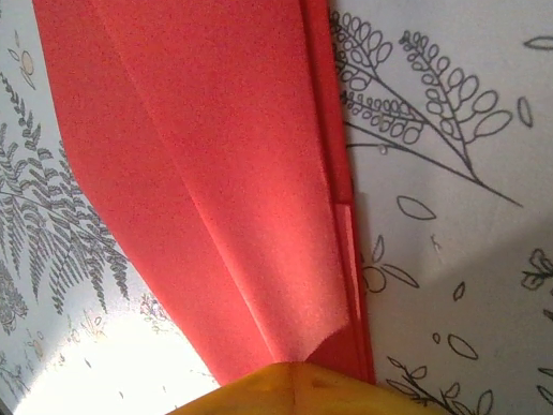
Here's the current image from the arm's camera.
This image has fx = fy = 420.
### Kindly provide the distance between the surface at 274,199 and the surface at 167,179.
~1.3 in

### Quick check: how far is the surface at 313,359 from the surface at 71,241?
~4.2 in

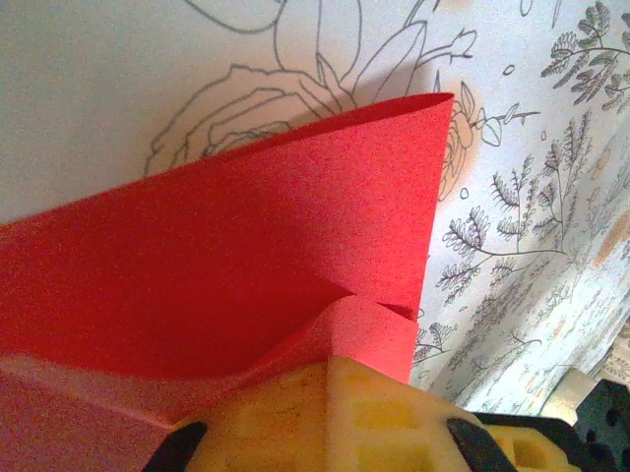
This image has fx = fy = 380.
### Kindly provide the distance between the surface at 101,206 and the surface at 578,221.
~7.6 in

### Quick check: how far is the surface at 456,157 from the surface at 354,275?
~1.5 in

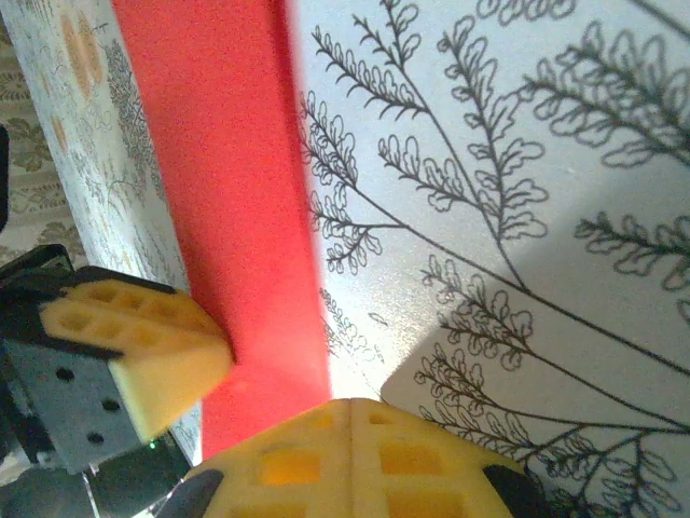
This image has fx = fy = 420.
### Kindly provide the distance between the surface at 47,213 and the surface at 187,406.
~22.5 in

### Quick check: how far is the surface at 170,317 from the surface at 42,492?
~13.6 in

